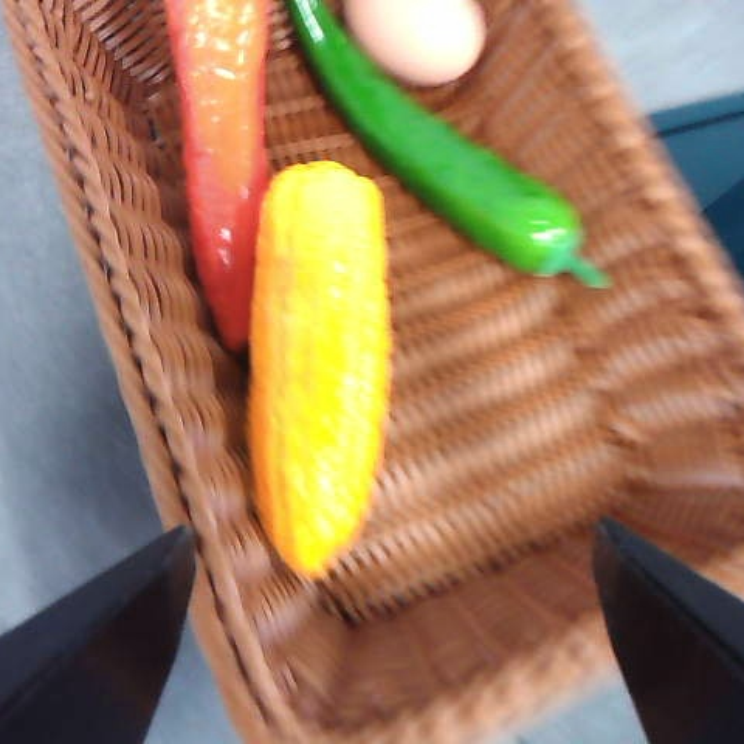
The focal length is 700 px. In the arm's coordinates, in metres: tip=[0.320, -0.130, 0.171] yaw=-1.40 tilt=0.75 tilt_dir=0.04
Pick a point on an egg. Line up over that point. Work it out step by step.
Egg: at (416, 34)
Going straight down, the gripper lands at: (359, 598)
Offset right in the image ~ 0.018 m
Offset up in the image ~ 0.210 m
Image right, in the arm's axes = (cos(yaw), sin(yaw)) = (cos(-1.40), sin(-1.40)) = (0.170, -0.985)
Image up, in the arm's axes = (-sin(yaw), cos(yaw)) = (0.985, 0.170)
Move = offset right * image right + offset up * image up = 0.018 * (0.170, -0.985) + 0.210 * (0.985, 0.170) = (0.210, 0.018) m
Target = tip + move = (0.320, -0.130) + (0.210, 0.018) = (0.530, -0.112) m
Length of the move = sqrt(0.210**2 + 0.018**2) = 0.211 m
Lined up before the move (within 0.02 m)? 0.211 >= 0.02, so no
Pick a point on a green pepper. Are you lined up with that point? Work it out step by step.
Green pepper: at (431, 148)
Going straight down, the gripper lands at: (359, 598)
Offset right in the image ~ 0.024 m
Offset up in the image ~ 0.165 m
Image right, in the arm's axes = (cos(yaw), sin(yaw)) = (cos(-1.40), sin(-1.40)) = (0.170, -0.985)
Image up, in the arm's axes = (-sin(yaw), cos(yaw)) = (0.985, 0.170)
Move = offset right * image right + offset up * image up = 0.024 * (0.170, -0.985) + 0.165 * (0.985, 0.170) = (0.167, 0.004) m
Target = tip + move = (0.320, -0.130) + (0.167, 0.004) = (0.487, -0.126) m
Length of the move = sqrt(0.167**2 + 0.004**2) = 0.167 m
Lined up (within 0.02 m)? 0.167 >= 0.02, so no
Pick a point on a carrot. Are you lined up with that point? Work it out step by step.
Carrot: at (217, 140)
Going straight down, the gripper lands at: (359, 598)
Offset right in the image ~ -0.054 m
Offset up in the image ~ 0.151 m
Image right, in the arm's axes = (cos(yaw), sin(yaw)) = (cos(-1.40), sin(-1.40)) = (0.170, -0.985)
Image up, in the arm's axes = (-sin(yaw), cos(yaw)) = (0.985, 0.170)
Move = offset right * image right + offset up * image up = -0.054 * (0.170, -0.985) + 0.151 * (0.985, 0.170) = (0.140, 0.079) m
Target = tip + move = (0.320, -0.130) + (0.140, 0.079) = (0.460, -0.051) m
Length of the move = sqrt(0.140**2 + 0.079**2) = 0.161 m
Lined up (within 0.02 m)? 0.161 >= 0.02, so no
